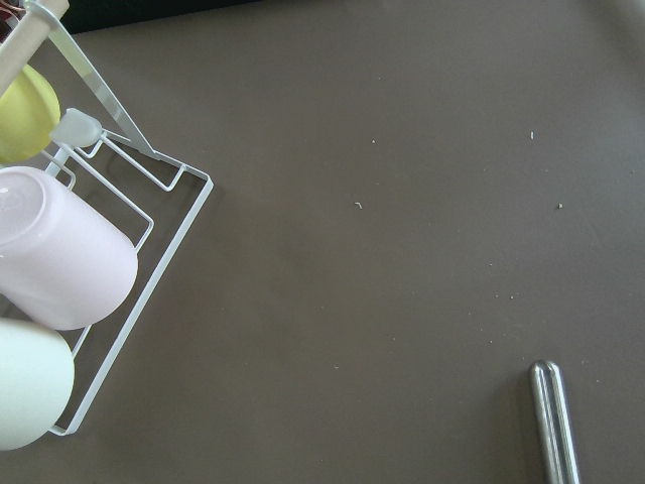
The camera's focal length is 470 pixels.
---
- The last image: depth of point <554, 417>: 348 mm.
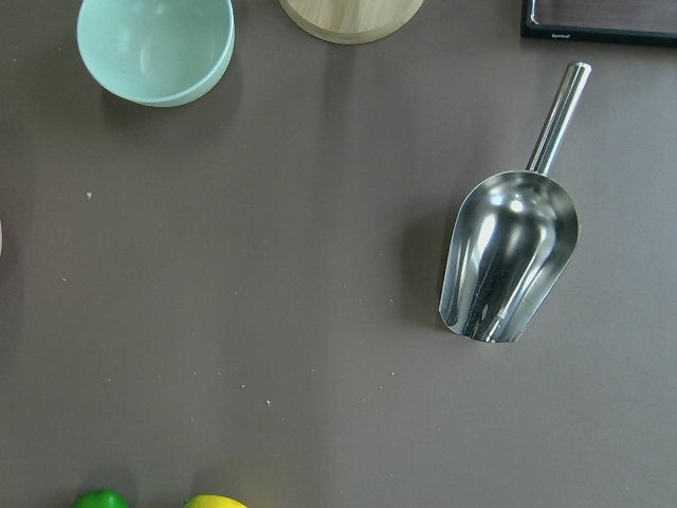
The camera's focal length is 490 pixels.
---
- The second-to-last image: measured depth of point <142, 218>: 397 mm.
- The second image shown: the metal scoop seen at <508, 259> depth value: 412 mm.
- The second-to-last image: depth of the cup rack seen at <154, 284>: 382 mm.
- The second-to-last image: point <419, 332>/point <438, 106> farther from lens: Point <438, 106>.
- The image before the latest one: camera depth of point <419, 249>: 398 mm.
